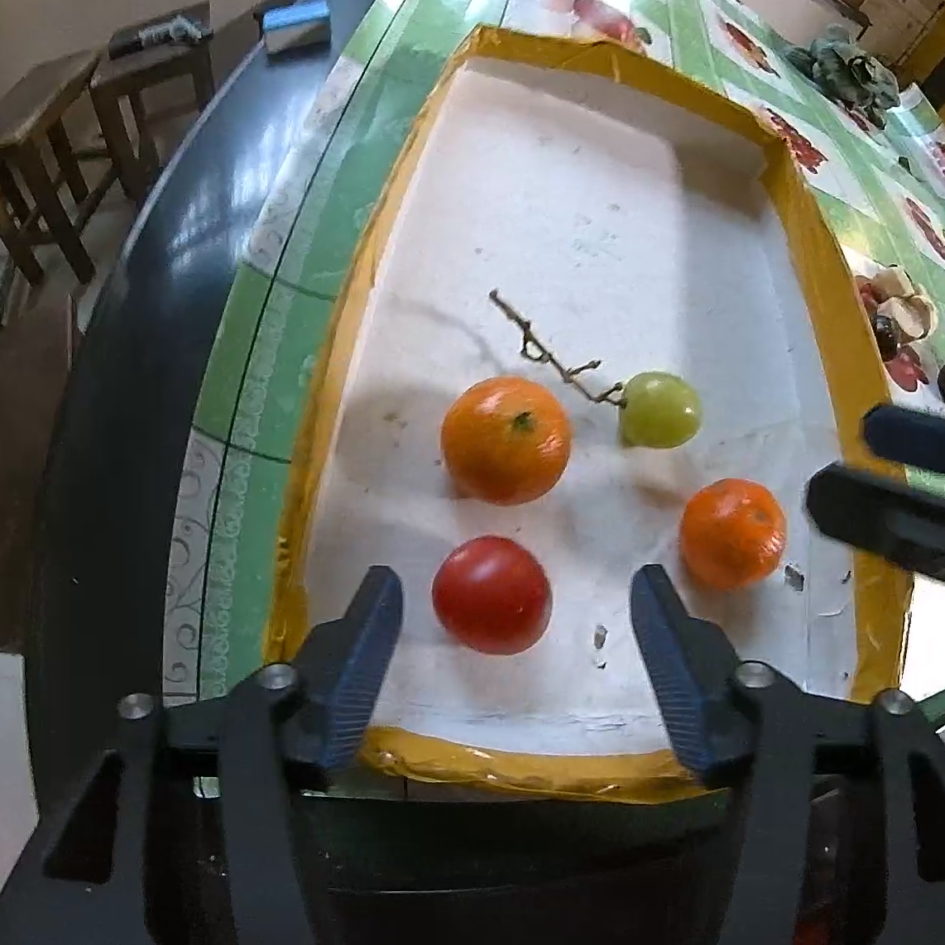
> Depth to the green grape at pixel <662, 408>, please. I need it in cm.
Approximately 16 cm.
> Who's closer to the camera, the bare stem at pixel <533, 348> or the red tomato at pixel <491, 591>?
The red tomato.
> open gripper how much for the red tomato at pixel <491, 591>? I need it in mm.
Approximately 30 mm.
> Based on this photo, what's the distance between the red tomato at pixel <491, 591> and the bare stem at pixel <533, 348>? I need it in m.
Approximately 0.09 m.
